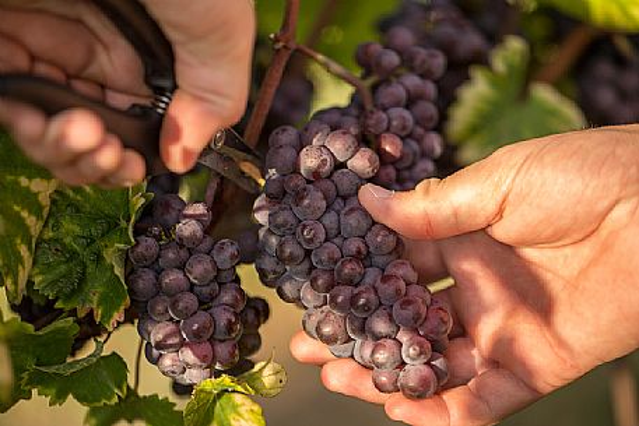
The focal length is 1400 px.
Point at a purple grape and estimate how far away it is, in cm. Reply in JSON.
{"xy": [417, 382], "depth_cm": 60.0}
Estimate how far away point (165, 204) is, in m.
0.615
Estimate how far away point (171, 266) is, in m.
0.600
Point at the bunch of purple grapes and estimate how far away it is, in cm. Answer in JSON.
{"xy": [346, 260], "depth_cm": 60.7}
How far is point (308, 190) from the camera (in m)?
0.613
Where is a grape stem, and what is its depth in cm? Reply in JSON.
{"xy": [339, 73], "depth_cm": 67.8}
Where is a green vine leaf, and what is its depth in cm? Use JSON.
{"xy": [88, 250], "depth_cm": 61.1}
